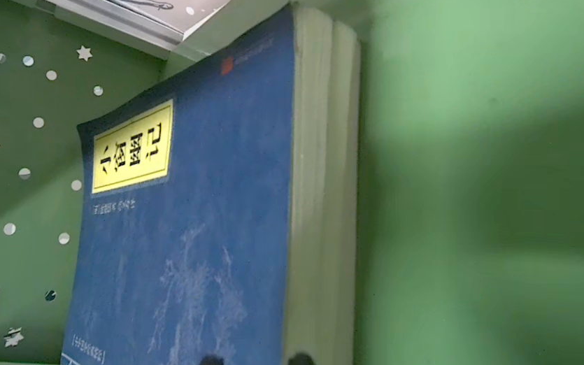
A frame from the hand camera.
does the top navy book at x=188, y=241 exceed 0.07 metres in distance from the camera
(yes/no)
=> yes
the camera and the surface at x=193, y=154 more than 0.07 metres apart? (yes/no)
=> yes
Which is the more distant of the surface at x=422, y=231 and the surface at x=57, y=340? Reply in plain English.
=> Between the surface at x=422, y=231 and the surface at x=57, y=340, the object deeper in the scene is the surface at x=57, y=340.
